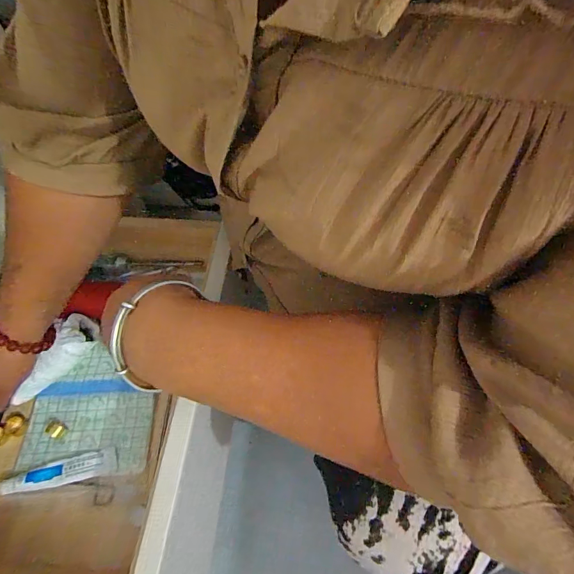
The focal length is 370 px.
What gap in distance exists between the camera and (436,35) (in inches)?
3.34

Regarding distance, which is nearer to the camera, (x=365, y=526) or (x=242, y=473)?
(x=365, y=526)

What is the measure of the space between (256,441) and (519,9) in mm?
569

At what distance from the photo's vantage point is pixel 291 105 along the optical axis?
0.13 meters

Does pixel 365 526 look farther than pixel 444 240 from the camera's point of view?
Yes

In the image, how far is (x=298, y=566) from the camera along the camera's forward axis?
494mm

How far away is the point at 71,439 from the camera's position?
1.358ft

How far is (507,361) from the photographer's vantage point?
12.3cm

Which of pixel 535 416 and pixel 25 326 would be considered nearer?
pixel 535 416

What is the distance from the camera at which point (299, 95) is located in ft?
0.40

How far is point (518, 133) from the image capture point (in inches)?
3.27

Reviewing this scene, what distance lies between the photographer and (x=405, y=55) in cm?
9.2

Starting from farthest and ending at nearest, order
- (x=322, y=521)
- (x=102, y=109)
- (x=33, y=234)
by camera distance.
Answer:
(x=322, y=521) → (x=33, y=234) → (x=102, y=109)

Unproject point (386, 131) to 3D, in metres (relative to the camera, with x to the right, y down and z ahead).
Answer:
(0.029, -0.045, 0.104)

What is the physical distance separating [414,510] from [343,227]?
0.15 m

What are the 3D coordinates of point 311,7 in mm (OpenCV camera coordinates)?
(7, -77, 97)

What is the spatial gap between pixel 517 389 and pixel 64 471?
430 millimetres

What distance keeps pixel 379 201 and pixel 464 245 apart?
0.03m

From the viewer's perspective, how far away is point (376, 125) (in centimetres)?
10.6

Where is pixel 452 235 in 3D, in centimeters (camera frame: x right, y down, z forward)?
(5.1, -1.6, 11.0)

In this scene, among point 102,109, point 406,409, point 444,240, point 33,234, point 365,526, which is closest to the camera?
point 444,240

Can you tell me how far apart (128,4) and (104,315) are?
0.37m

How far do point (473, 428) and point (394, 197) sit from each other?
8.6cm
